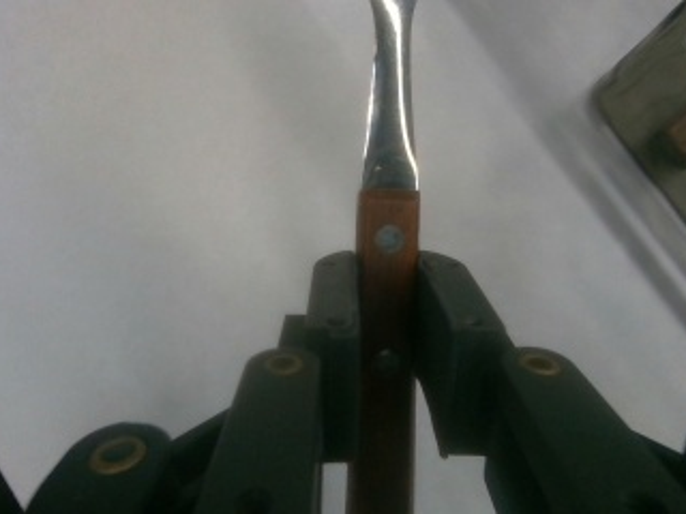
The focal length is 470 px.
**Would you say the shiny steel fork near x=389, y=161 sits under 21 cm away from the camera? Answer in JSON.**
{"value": true}

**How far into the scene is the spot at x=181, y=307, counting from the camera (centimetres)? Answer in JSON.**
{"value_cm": 16.1}

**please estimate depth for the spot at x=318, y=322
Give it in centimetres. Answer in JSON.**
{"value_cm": 7.3}

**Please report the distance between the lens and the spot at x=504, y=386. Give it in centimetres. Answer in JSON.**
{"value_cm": 6.6}

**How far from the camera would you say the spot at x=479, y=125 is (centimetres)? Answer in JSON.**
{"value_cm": 17.1}

